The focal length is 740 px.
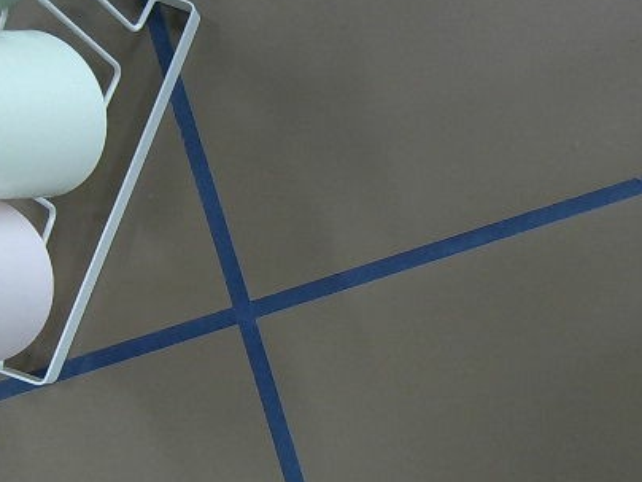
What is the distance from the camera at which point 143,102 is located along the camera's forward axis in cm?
43.0

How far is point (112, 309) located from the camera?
416 mm

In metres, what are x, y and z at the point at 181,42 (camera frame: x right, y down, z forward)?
(-0.079, -0.114, 0.431)

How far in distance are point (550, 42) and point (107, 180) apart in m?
0.26

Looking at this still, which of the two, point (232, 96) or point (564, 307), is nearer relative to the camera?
point (564, 307)

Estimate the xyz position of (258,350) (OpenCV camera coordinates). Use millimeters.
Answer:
(-34, 61, 409)

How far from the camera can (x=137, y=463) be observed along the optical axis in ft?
1.33

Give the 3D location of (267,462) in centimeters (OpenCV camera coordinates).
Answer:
(-2.9, 12.0, 40.0)

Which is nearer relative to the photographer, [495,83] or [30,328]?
[30,328]

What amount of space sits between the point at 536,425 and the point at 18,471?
282mm

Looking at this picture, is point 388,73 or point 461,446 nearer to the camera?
point 461,446

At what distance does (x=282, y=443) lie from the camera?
1.316 ft

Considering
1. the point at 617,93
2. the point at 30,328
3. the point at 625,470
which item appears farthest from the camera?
the point at 617,93

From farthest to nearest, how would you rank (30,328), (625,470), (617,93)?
1. (617,93)
2. (625,470)
3. (30,328)

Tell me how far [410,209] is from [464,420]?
0.12 m

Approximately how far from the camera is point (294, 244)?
41.5cm

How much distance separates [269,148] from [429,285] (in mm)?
119

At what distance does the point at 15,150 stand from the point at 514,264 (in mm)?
256

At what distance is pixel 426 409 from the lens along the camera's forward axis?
1.308 ft

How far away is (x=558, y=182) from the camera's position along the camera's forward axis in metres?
0.41

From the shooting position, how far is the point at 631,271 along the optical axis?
0.40 metres

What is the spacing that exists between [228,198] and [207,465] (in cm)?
14.7

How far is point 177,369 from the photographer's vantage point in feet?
1.34
